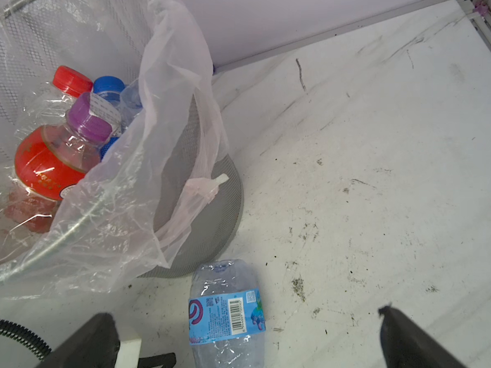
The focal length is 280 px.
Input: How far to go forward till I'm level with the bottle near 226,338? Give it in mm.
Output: approx. 144 millimetres
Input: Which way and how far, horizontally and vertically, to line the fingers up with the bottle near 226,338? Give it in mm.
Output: 17 millimetres left, 228 millimetres down
